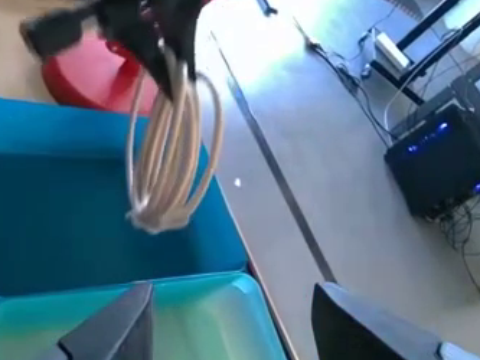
How far forward, along the gripper's axis, is the blue bin seen at <54, 241> from the tips of the jaws (cm)? No need to be exact. Reply in plain English. Answer: About 31 cm.
Horizontally speaking, is the blue bin seen at <54, 241> right of the tool tip? Answer: nope
